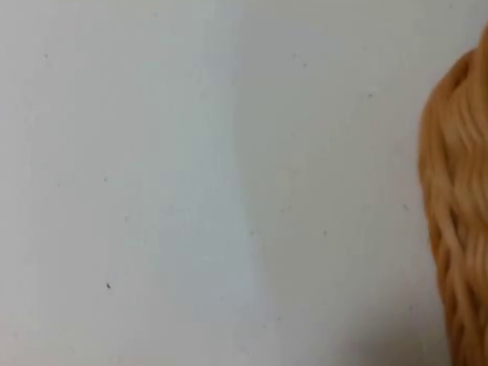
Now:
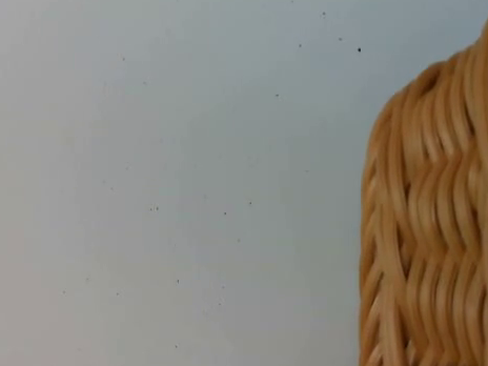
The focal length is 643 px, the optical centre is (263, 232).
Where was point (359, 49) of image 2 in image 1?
out of view
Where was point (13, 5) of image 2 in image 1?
out of view
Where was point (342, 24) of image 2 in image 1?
out of view
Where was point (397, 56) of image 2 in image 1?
out of view
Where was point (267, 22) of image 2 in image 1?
out of view
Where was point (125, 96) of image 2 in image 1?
out of view
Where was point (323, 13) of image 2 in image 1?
out of view
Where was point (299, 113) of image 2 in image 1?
out of view
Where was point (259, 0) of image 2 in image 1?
out of view
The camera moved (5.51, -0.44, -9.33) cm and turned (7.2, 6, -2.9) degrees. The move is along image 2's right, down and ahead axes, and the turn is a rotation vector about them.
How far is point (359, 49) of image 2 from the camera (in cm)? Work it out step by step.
Same point in image 1: out of view, so can't triangulate
Depth ≈ 33.4 cm
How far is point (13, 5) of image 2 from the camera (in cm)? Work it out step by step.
Same point in image 1: out of view, so can't triangulate
Depth ≈ 25.3 cm
